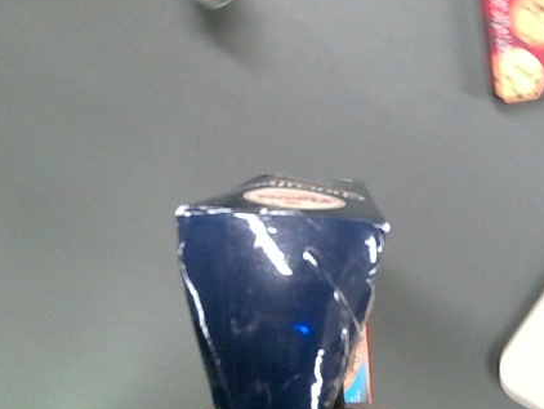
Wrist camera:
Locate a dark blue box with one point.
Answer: (x=285, y=324)
